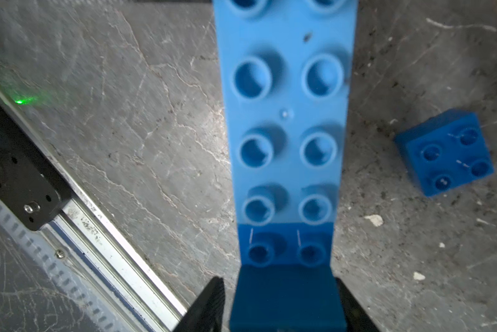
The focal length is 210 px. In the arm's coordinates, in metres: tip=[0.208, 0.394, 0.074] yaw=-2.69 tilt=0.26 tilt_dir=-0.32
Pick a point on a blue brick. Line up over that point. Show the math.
Blue brick: pixel (443, 149)
Where the gripper would land: (296, 215)
Gap right in the picture ~ 0.075 m
Gap up in the picture ~ 0.054 m
Picture right, in the arm's axes = (cos(yaw), sin(yaw)) = (cos(-2.69), sin(-2.69)) = (-0.900, -0.436)
Picture up, in the arm's axes = (-sin(yaw), cos(yaw)) = (0.436, -0.900)
Move = gap right * picture right + gap up * picture up = 0.075 * (-0.900, -0.436) + 0.054 * (0.436, -0.900) = (-0.044, -0.081) m
New position = tip + move = (0.208, 0.394) + (-0.044, -0.081) = (0.164, 0.313) m
Distance to move = sqrt((-0.044)**2 + (-0.081)**2) = 0.092 m
Lined up already (within 0.02 m)? 0.092 >= 0.02, so no
